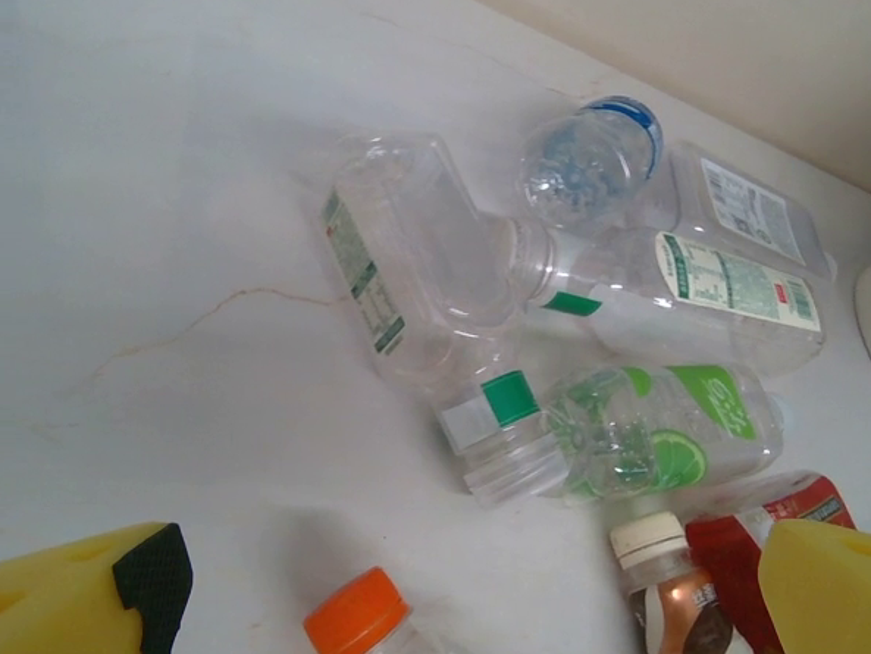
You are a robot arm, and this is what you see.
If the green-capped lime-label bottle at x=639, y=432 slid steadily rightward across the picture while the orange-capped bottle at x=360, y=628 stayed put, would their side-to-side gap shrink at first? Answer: No
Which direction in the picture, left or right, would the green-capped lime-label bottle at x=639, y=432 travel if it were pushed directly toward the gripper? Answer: Left
